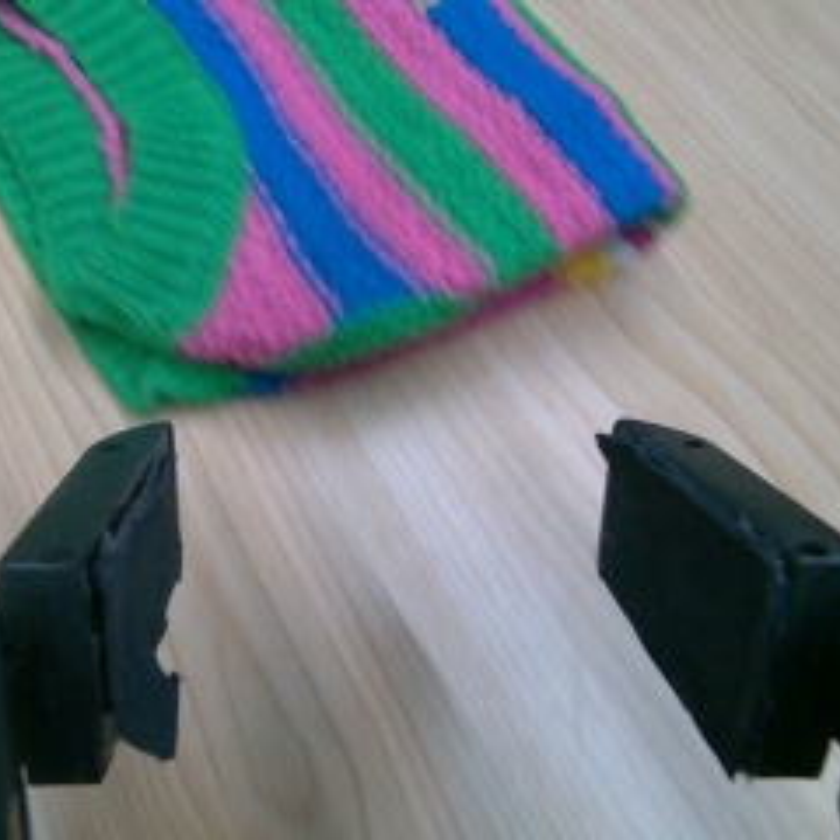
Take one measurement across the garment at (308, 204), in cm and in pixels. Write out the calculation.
True span ≈ 15.2 cm
Opposite edges: (1, 204), (680, 204)
Span in pixels = 680 − 1 = 679 px
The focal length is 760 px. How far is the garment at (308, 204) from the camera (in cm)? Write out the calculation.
Depth = focal length × true span / span in pixels = 760 × 15.2 / 679 = 17.0 cm
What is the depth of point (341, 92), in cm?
18.0
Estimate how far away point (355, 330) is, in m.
0.152
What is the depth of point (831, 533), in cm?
7.0
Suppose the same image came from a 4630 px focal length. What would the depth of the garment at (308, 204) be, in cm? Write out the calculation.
Depth = focal length × true span / span in pixels = 4630 × 15.2 / 679 = 103.6 cm
